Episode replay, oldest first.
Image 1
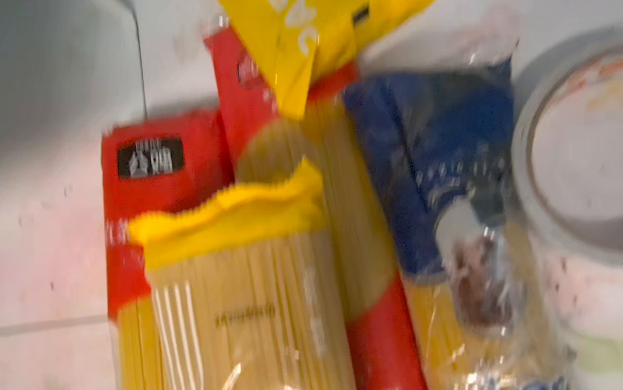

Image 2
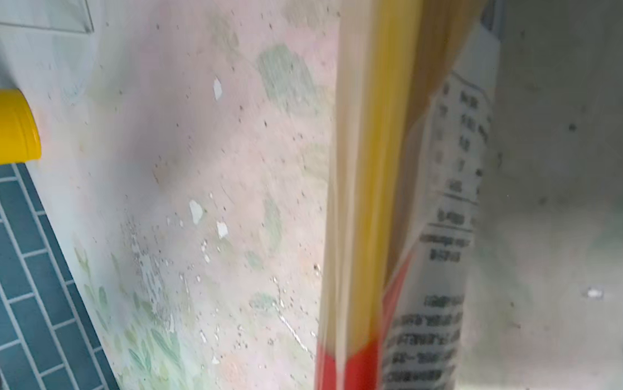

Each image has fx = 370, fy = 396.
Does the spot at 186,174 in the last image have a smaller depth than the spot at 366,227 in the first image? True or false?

false

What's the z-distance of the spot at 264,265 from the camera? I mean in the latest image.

26.7 cm

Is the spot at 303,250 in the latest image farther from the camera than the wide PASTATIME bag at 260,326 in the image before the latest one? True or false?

true

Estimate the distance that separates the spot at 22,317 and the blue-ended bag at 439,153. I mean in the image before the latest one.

35.1 cm

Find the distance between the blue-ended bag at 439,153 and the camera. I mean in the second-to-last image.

16.5 cm

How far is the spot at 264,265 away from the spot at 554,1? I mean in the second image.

20.9 cm

